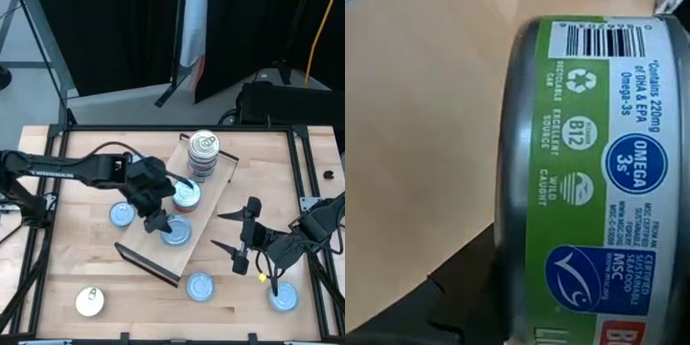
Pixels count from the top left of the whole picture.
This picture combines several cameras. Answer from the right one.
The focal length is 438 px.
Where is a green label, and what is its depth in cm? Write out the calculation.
Location: (596, 183)
Edge pixels: (530, 183), (676, 191)
Size in the image = sqrt((676 - 530)^2 + (191 - 183)^2) = 146 px
Physical size ≈ 2.6 cm
Depth = focal length * physical size / size in the image = 438 * 2.6 / 146 = 7.8 cm
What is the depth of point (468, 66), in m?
0.349
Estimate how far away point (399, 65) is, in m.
0.310
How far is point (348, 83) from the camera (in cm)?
28.5
